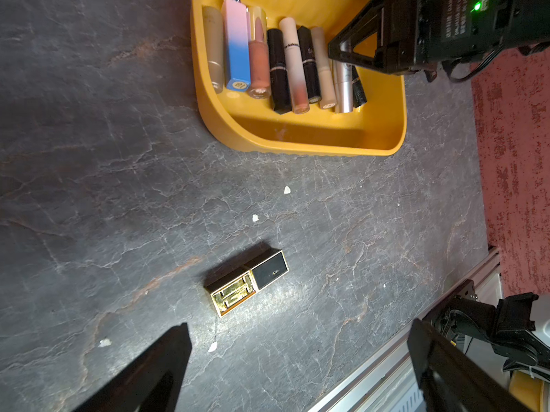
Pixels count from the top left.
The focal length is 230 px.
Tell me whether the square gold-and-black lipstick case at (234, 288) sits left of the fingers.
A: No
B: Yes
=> B
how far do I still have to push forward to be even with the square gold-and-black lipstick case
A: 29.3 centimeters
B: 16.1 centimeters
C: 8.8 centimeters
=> C
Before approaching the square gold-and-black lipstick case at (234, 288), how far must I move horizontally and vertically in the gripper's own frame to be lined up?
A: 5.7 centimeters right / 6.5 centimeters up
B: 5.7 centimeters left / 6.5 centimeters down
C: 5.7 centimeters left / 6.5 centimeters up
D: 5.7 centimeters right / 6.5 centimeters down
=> B
